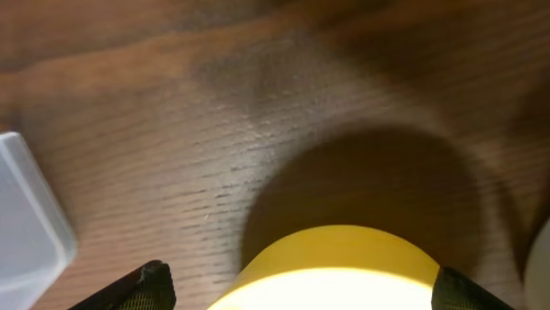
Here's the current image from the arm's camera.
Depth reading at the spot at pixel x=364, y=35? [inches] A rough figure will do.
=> 5 inches.
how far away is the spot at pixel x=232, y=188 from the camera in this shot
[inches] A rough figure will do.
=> 6 inches.
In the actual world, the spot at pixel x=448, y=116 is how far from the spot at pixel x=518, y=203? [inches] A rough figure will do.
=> 2 inches.
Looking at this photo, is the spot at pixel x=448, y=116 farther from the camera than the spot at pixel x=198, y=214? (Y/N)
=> N.
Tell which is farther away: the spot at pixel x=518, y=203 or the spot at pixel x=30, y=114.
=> The spot at pixel x=30, y=114.
